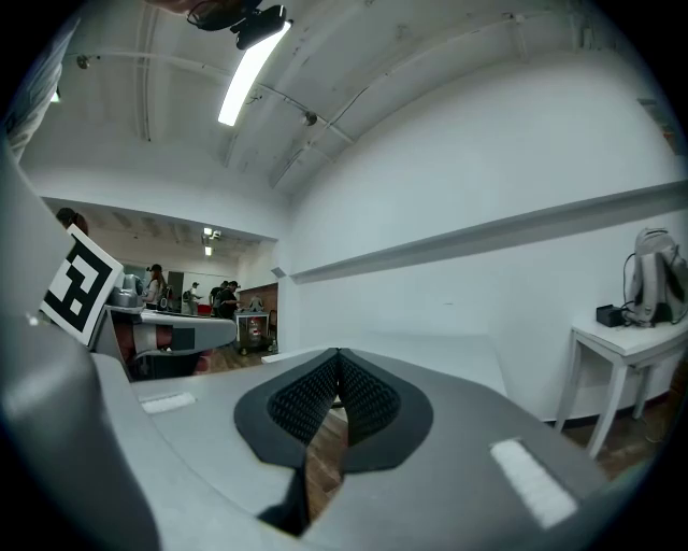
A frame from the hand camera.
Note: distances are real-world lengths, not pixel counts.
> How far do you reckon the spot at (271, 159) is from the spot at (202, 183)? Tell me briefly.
Estimated: 1.09 m.
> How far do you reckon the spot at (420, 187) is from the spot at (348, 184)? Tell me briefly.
Estimated: 0.85 m.
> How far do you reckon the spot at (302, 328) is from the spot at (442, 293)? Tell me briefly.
Estimated: 1.96 m.
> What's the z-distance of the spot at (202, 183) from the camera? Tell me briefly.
Depth: 1.73 m.
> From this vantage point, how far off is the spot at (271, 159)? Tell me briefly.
Around 2.10 m.
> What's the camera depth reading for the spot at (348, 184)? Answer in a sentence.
The spot at (348, 184) sits about 1.67 m away.
